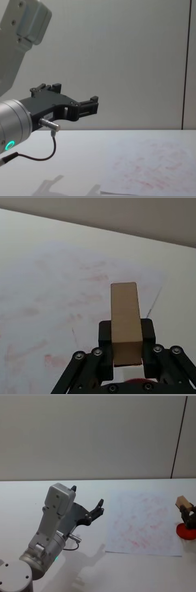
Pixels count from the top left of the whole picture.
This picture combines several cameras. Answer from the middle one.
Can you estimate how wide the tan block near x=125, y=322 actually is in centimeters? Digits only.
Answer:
1.9
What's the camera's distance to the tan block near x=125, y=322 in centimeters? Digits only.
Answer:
16.3
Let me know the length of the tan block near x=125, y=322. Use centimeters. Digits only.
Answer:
5.2
